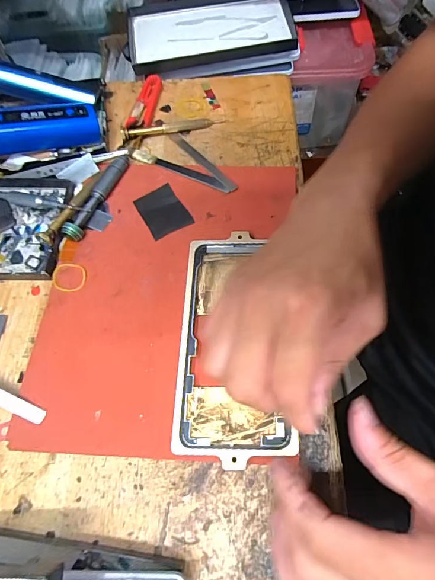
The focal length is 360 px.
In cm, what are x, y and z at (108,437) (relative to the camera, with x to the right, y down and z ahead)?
(-7.3, 10.0, 26.9)

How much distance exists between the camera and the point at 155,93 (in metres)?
0.393

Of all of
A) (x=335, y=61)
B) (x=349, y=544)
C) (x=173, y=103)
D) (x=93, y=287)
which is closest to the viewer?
(x=349, y=544)

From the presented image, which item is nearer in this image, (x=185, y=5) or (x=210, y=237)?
(x=210, y=237)

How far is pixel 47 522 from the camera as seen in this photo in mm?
259

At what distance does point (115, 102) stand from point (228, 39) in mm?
152

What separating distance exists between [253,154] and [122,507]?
0.313 meters

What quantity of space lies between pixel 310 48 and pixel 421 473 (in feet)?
1.643

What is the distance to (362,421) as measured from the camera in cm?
20.5

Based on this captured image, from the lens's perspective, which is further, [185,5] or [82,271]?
[185,5]

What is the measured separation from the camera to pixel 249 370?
0.612 feet

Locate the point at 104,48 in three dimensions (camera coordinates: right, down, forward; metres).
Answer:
(-0.171, -0.375, 0.550)

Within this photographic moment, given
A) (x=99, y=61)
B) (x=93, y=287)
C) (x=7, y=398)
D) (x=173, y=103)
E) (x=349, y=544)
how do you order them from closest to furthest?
1. (x=349, y=544)
2. (x=7, y=398)
3. (x=93, y=287)
4. (x=173, y=103)
5. (x=99, y=61)

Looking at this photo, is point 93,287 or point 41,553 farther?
point 93,287

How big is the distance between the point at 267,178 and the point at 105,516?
293 millimetres

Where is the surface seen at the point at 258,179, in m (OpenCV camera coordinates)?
(0.042, -0.109, 0.337)

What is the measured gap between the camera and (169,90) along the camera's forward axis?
39.7 centimetres

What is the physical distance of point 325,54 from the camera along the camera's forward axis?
0.448 meters

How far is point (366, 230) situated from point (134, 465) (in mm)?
219

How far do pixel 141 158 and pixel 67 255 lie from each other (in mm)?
119

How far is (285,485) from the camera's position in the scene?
19.7 centimetres

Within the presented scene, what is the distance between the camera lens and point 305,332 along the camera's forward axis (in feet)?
0.558

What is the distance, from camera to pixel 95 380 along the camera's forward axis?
0.285 meters
